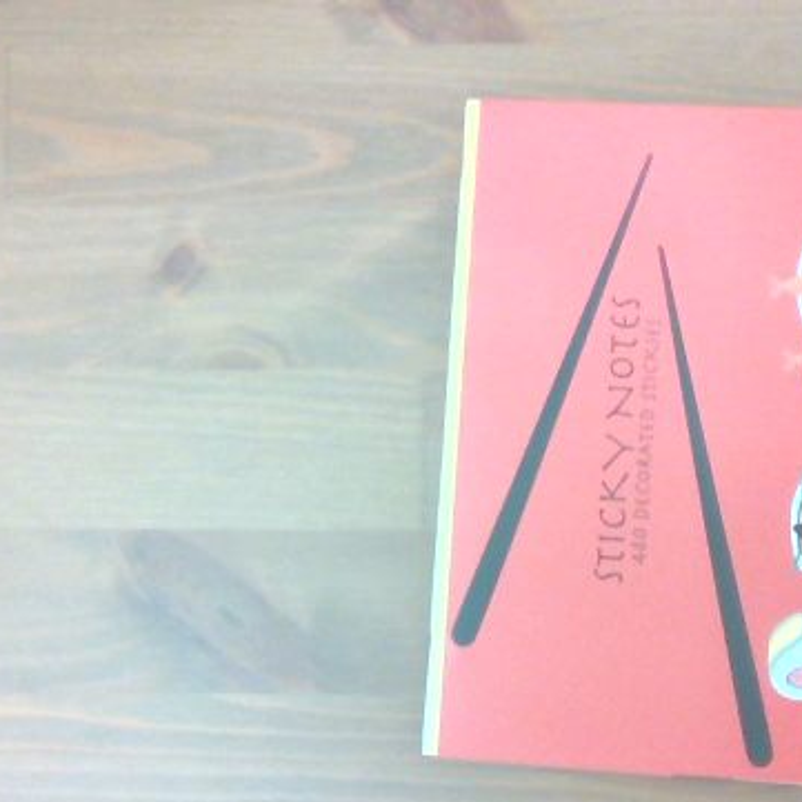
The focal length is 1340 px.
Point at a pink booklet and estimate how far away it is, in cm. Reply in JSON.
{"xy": [680, 445], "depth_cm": 36.3}
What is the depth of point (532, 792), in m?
0.368
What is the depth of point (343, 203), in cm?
37.5
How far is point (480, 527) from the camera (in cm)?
36.4
